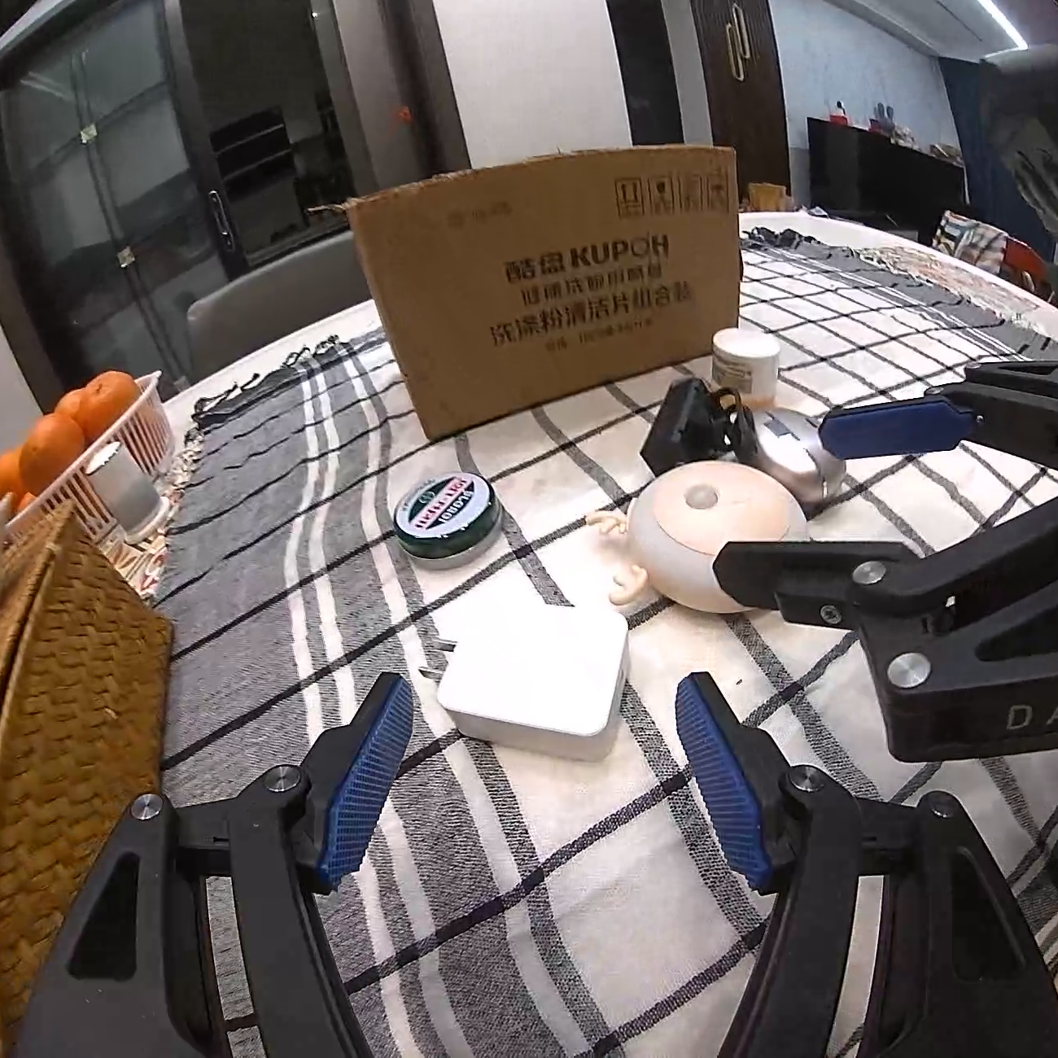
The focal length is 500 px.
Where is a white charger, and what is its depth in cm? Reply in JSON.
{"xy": [538, 681], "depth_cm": 14.6}
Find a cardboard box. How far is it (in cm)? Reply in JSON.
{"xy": [524, 284], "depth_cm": 24.3}
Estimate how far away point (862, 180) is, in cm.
221.1
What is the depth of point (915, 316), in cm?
35.9
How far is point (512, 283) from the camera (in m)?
0.24
